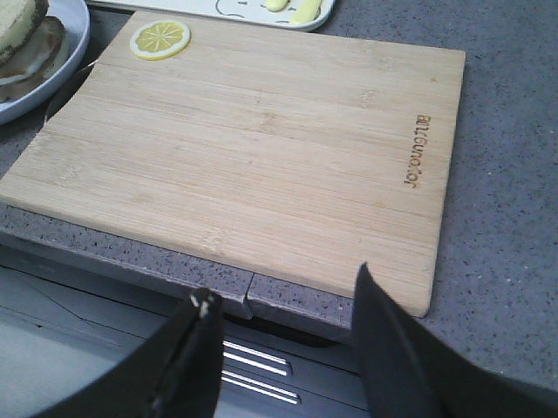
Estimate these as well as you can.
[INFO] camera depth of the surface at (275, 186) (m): 0.312
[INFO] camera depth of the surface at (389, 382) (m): 0.083
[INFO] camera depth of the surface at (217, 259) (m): 0.291
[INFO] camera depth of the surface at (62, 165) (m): 0.342
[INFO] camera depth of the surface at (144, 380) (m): 0.072
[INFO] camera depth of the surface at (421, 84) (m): 0.355
